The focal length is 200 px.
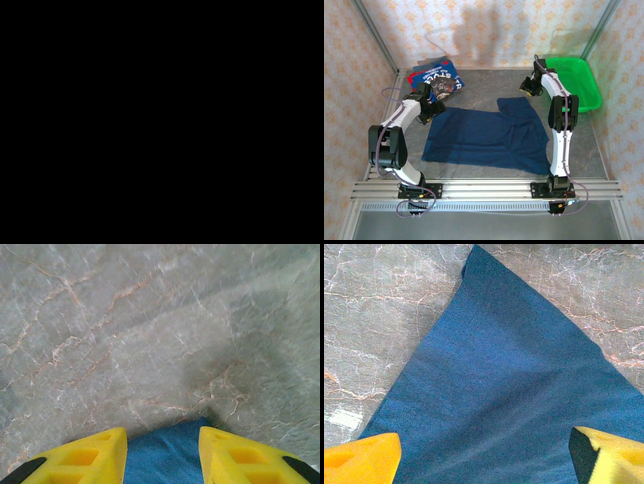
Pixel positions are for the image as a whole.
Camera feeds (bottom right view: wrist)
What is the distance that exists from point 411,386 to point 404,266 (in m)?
0.087

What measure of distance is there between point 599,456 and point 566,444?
0.513 ft

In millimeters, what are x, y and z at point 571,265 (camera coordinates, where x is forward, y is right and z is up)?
(169, 78, 85)

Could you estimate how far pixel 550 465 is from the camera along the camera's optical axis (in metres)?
0.209

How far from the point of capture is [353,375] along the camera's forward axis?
14.2cm

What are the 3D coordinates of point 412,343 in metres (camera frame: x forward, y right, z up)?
(0.148, -0.052, 0.016)

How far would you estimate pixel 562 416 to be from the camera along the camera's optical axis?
0.200m

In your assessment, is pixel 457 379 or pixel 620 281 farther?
pixel 620 281

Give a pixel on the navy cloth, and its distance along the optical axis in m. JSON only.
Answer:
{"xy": [514, 394], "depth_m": 0.178}

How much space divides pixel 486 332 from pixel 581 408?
0.131 metres

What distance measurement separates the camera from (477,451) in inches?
7.16

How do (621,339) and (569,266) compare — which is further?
(621,339)

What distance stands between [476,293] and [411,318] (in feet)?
0.168

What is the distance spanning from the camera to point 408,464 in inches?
6.52

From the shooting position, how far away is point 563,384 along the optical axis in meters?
0.191

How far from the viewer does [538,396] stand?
18.6 centimetres

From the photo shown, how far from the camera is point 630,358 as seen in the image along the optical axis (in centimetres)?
21.0

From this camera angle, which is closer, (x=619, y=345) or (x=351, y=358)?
(x=351, y=358)
